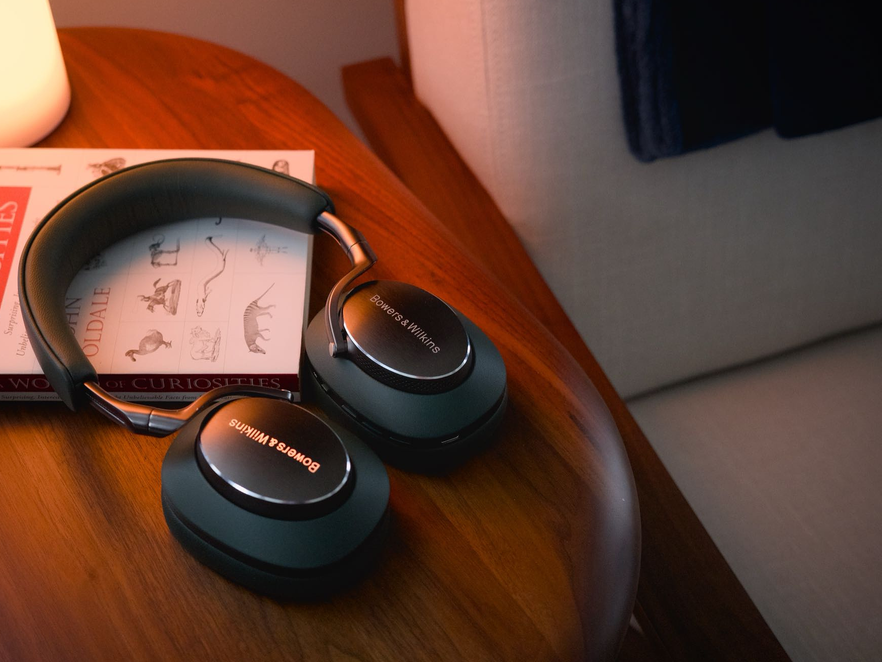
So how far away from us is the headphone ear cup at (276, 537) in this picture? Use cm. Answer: Close to 40.5 cm.
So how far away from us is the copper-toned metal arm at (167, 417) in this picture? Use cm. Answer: Close to 43.1 cm.
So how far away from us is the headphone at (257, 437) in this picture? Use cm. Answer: Close to 41.9 cm.
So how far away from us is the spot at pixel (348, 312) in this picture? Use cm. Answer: Close to 45.8 cm.
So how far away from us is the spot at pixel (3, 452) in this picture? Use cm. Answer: Close to 47.7 cm.
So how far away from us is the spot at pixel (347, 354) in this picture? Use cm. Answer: Close to 45.3 cm.
